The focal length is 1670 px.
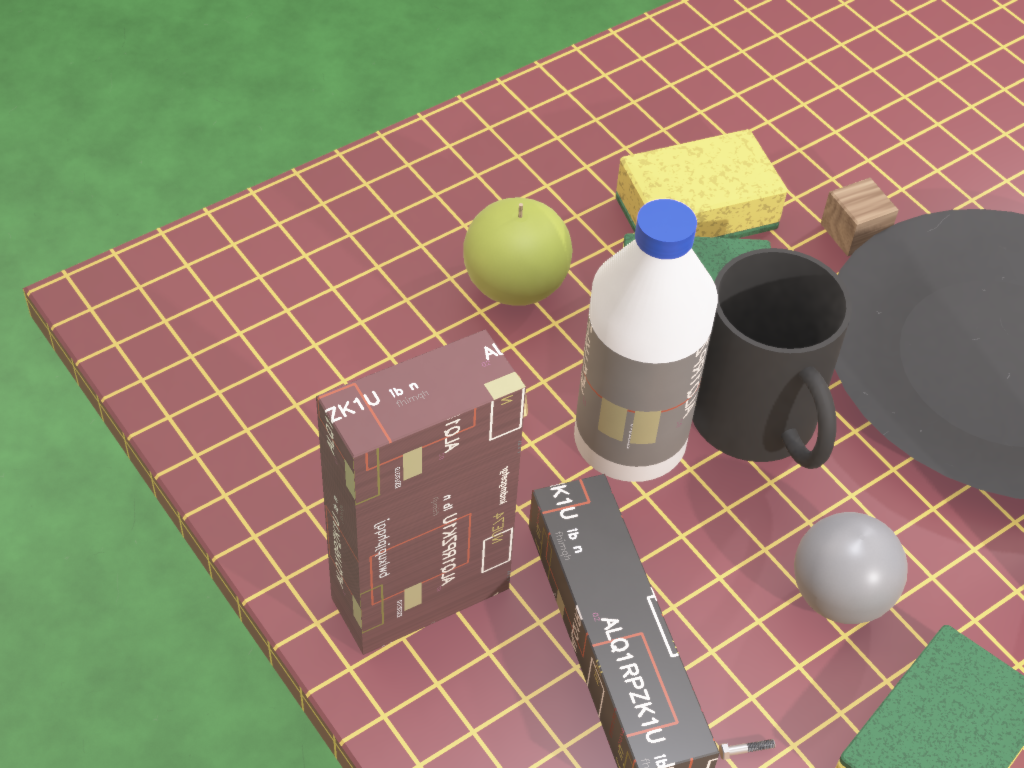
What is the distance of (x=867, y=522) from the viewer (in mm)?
880

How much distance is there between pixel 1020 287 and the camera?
3.483 ft

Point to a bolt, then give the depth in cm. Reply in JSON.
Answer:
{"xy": [744, 748], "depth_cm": 85.2}

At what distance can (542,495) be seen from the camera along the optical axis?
0.905m

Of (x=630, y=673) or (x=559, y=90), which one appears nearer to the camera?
(x=630, y=673)

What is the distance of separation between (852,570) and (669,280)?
0.587 feet

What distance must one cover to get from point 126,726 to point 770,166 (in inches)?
34.04

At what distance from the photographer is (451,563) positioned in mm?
857

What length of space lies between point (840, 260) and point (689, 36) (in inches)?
9.10

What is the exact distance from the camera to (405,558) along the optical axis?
82.9cm

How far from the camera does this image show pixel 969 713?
2.779 feet

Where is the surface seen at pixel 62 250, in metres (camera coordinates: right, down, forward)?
(-0.524, -0.156, 1.942)

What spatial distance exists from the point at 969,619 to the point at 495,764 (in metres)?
0.275

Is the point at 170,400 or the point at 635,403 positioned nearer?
the point at 635,403

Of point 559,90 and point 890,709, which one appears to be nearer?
point 890,709

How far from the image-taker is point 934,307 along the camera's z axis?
3.438ft

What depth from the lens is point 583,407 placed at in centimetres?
94.0

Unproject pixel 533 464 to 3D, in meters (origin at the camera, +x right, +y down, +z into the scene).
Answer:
(0.012, 0.047, 0.964)

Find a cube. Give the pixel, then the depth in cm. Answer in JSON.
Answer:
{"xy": [857, 214], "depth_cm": 105.6}
